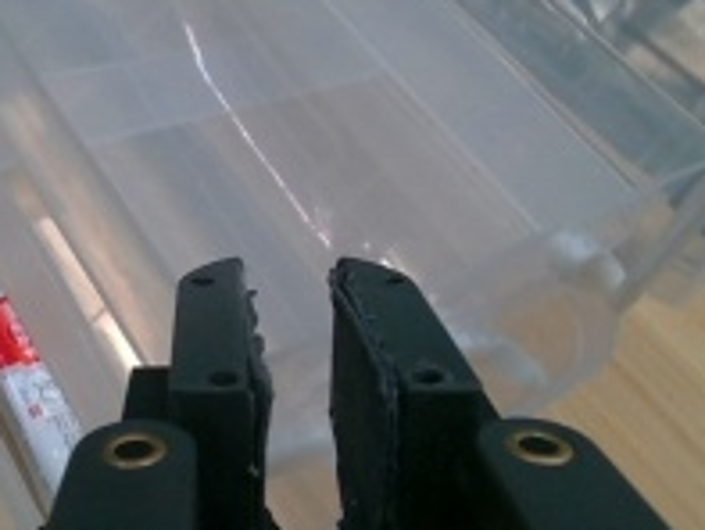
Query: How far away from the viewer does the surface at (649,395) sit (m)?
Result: 0.388 m.
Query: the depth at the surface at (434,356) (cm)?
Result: 8.5 cm.
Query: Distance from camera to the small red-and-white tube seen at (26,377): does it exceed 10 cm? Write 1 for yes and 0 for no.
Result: 1
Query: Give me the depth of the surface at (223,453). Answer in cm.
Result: 7.8 cm.
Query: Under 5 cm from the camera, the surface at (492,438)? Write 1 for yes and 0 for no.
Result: 0
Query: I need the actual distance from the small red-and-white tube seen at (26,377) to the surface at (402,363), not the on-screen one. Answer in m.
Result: 0.188 m.
